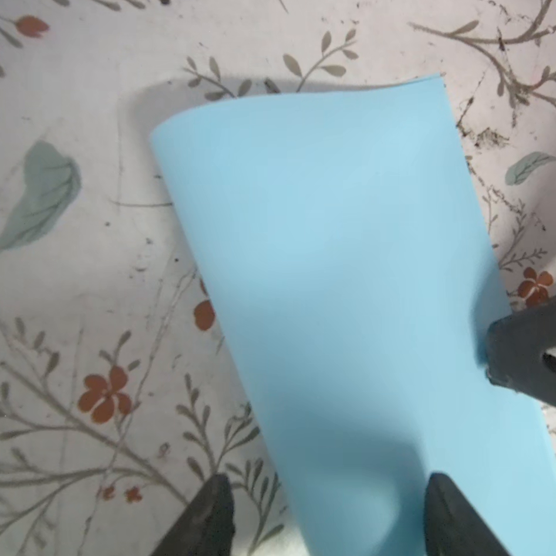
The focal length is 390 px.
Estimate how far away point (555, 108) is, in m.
0.141
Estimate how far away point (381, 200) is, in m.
0.114
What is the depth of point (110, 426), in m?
0.100
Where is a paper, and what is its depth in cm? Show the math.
Position in the image: (351, 280)
Opposite edges: (253, 410), (480, 342)
Span in pixels = sqrt((480 - 253)**2 + (410 - 342)**2) = 237 px
Real span ~ 7.2 cm
Depth = focal length * real span / span in pixels = 390 * 7.2 / 237 = 11.8 cm
